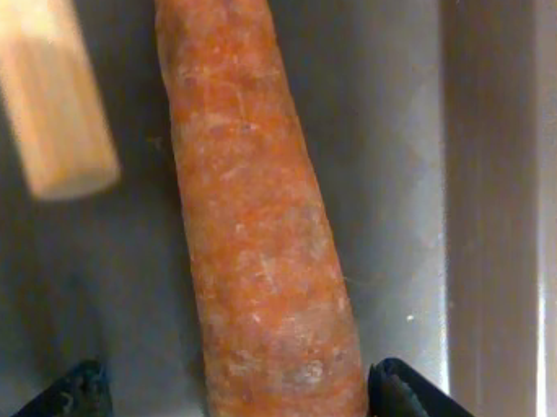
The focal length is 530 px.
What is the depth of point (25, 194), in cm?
9.1
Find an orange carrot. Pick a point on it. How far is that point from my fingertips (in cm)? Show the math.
Where the fingertips would meet: at (228, 388), depth ≈ 9.5 cm
Orange carrot: at (279, 329), depth ≈ 7.9 cm
Forward = object depth - fingertip depth = 7.9 - 9.5 = -1.6 cm
Right of the fingertips ≈ 0.8 cm
Down from the fingertips ≈ -1.5 cm
Distance = √(forward² + right² + down²) = √((-1.6)² + 0.8² + (-1.5)²) = 2.3 cm
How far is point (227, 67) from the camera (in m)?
0.079
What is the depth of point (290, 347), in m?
0.079
